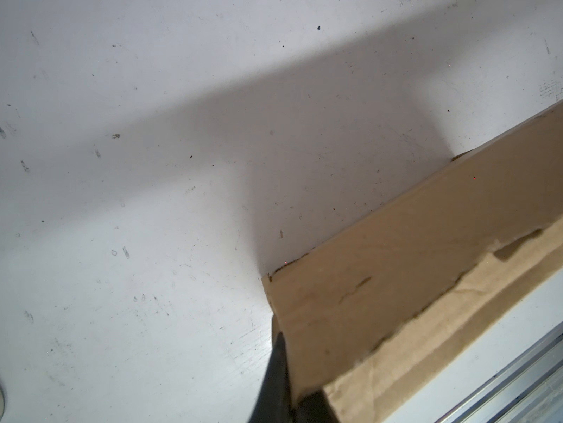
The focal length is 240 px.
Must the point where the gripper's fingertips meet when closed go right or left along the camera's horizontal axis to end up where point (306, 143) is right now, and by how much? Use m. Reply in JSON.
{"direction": "right", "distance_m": 0.027}

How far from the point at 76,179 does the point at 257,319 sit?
225 millimetres

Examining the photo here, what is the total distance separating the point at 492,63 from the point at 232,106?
353 mm

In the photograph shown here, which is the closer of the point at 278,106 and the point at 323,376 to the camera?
the point at 323,376

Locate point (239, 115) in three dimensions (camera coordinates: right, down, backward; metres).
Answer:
(-0.046, -0.099, -0.261)

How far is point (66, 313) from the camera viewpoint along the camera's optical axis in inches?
9.37

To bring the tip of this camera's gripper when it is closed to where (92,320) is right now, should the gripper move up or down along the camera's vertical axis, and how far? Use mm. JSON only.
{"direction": "down", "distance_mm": 51}

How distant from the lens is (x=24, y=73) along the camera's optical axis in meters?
0.232

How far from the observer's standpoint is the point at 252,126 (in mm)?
263

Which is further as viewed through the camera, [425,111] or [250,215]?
[425,111]

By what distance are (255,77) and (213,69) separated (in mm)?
46

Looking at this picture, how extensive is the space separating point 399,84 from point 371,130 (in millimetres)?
70

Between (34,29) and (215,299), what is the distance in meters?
0.304

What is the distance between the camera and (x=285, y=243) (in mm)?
269

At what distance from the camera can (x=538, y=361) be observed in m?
0.321

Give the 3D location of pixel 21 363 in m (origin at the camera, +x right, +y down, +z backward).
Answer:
(-0.243, 0.132, -0.233)

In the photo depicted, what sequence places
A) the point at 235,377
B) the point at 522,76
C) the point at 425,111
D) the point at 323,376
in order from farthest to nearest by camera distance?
the point at 522,76 > the point at 425,111 > the point at 235,377 > the point at 323,376

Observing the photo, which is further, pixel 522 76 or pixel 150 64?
pixel 522 76

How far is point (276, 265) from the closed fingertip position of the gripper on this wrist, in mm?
173

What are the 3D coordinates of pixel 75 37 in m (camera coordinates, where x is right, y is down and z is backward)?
(-0.204, -0.161, -0.238)

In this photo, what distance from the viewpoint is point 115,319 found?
0.802ft

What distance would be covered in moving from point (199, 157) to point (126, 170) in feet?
0.236

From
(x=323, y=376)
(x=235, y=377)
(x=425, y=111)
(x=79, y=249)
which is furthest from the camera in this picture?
(x=425, y=111)

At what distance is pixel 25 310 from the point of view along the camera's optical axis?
0.233 meters

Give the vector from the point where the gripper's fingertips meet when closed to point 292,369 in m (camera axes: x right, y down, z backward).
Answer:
(0.002, -0.003, 0.020)

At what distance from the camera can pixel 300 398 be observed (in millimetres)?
65

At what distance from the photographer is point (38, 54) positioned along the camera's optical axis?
23.3 cm
